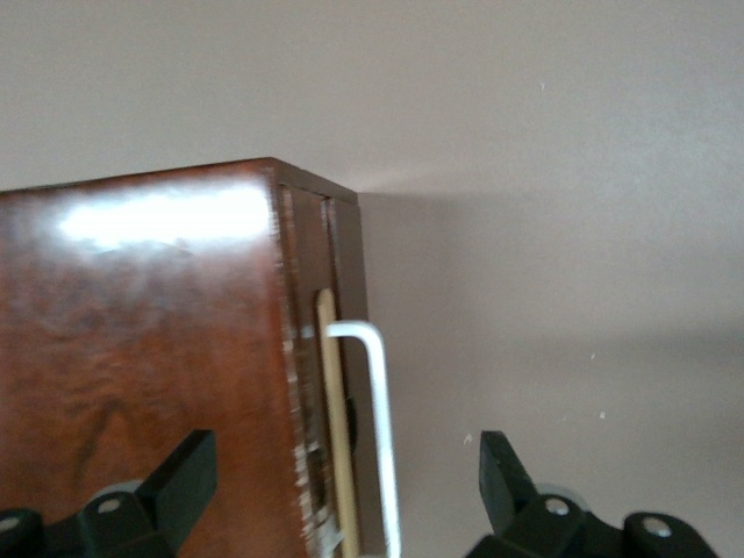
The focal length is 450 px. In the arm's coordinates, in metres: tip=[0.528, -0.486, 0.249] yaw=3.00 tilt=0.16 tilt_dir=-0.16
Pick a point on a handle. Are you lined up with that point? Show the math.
Handle: pixel (365, 331)
Going straight down, the gripper lands at: (385, 374)
Error right in the image ≈ -0.012 m
Error up in the image ≈ 0.026 m
Image right, in the arm's axes = (cos(yaw), sin(yaw)) = (cos(3.00), sin(3.00)) = (-0.990, 0.141)
Image up, in the arm's axes = (-sin(yaw), cos(yaw)) = (-0.141, -0.990)
Move = error right × image right + error up × image up = -0.012 × (-0.990, 0.141) + 0.026 × (-0.141, -0.990) = (0.008, -0.027) m
Goal = tip + move = (0.528, -0.486) + (0.008, -0.027) = (0.536, -0.513) m
Distance to move = √(0.008² + (-0.027)²) = 0.028 m
Lined up (within 0.02 m)? 0.028 ≥ 0.02, so no
